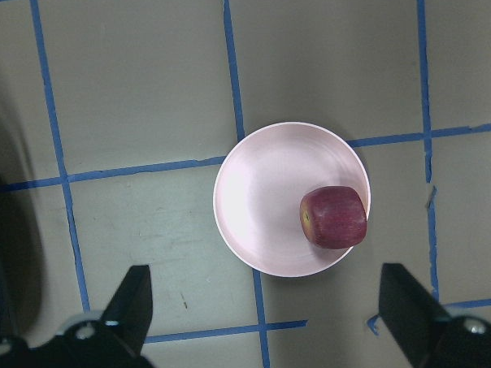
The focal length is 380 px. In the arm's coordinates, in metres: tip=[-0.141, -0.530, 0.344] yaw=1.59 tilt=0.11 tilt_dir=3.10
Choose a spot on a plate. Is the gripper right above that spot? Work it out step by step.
Plate: at (284, 161)
Where the gripper would land: (251, 187)
Offset right in the picture ≈ 0.043 m
Offset up in the picture ≈ 0.033 m
Picture right, in the arm's axes = (cos(yaw), sin(yaw)) = (cos(1.59), sin(1.59)) = (-0.019, 1.000)
Picture up, in the arm's axes = (-sin(yaw), cos(yaw)) = (-1.000, -0.019)
Move = offset right × picture right + offset up × picture up = 0.043 × (-0.019, 1.000) + 0.033 × (-1.000, -0.019) = (-0.034, 0.042) m
New position = tip + move = (-0.141, -0.530) + (-0.034, 0.042) = (-0.175, -0.488) m
Distance to move = √((-0.034)² + 0.042²) = 0.054 m
Lined up (within 0.02 m)? 0.054 ≥ 0.02, so no
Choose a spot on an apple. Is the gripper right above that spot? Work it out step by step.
Apple: at (332, 215)
Where the gripper would land: (251, 187)
Offset right in the picture ≈ 0.091 m
Offset up in the picture ≈ -0.026 m
Picture right, in the arm's axes = (cos(yaw), sin(yaw)) = (cos(1.59), sin(1.59)) = (-0.019, 1.000)
Picture up, in the arm's axes = (-sin(yaw), cos(yaw)) = (-1.000, -0.019)
Move = offset right × picture right + offset up × picture up = 0.091 × (-0.019, 1.000) + (-0.026) × (-1.000, -0.019) = (0.024, 0.091) m
New position = tip + move = (-0.141, -0.530) + (0.024, 0.091) = (-0.117, -0.439) m
Distance to move = √(0.024² + 0.091²) = 0.094 m
Lined up (within 0.02 m)? 0.094 ≥ 0.02, so no
